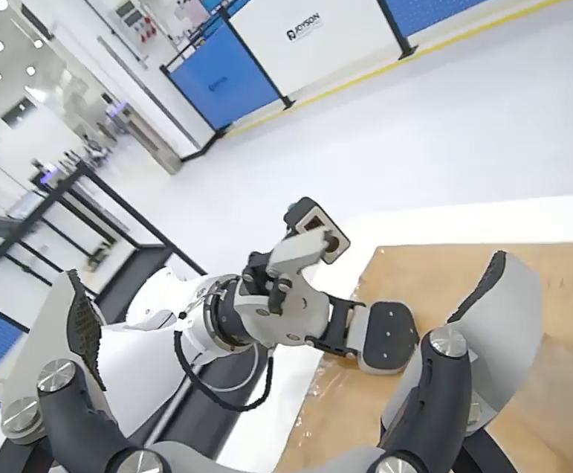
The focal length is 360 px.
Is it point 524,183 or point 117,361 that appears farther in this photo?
point 524,183

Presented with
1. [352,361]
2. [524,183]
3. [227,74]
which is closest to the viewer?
[352,361]

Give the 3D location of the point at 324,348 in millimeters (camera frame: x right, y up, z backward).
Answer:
(27, -90, -287)

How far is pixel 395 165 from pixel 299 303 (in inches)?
73.89

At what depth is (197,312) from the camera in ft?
1.028

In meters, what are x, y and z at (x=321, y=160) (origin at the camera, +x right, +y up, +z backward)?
(0.227, 0.551, -2.616)

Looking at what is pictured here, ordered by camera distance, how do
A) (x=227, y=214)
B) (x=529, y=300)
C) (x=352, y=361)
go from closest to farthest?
(x=529, y=300) → (x=352, y=361) → (x=227, y=214)

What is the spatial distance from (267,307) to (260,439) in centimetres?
33.8

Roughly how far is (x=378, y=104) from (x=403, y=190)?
112.0cm

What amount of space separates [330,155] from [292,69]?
5.229ft

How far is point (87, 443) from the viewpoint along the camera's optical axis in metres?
0.064

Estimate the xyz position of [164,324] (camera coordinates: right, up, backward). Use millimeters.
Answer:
(-116, -83, -332)

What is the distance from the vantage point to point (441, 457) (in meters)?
0.061

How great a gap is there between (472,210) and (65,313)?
1.847ft

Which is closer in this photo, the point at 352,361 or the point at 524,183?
the point at 352,361

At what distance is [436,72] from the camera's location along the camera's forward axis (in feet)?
7.885

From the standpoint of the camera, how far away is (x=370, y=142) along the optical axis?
2354mm

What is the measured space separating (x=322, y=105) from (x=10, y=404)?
3511mm

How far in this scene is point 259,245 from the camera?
2.322 m

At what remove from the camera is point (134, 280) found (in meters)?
1.310

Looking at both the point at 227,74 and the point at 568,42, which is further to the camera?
the point at 227,74

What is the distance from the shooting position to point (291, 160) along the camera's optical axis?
116.29 inches

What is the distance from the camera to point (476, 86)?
199.9cm
